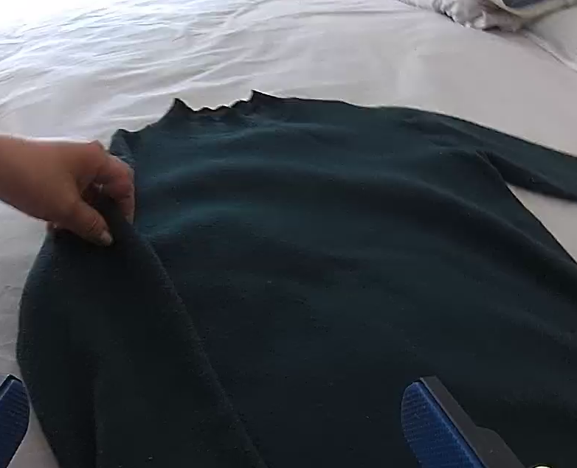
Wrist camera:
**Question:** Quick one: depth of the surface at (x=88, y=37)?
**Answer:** Maybe 32.0 in.

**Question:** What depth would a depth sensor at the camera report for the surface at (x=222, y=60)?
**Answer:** Its depth is about 27.3 in.

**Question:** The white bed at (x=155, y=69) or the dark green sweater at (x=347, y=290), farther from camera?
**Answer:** The white bed, I'd say.

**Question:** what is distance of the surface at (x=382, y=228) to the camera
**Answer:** It's roughly 15.4 in from the lens.

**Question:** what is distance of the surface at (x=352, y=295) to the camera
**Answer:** About 13.1 in.

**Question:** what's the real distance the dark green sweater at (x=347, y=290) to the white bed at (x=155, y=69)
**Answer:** 20.1 in or so.

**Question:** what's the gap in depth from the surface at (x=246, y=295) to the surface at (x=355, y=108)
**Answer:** Something like 8.9 in.

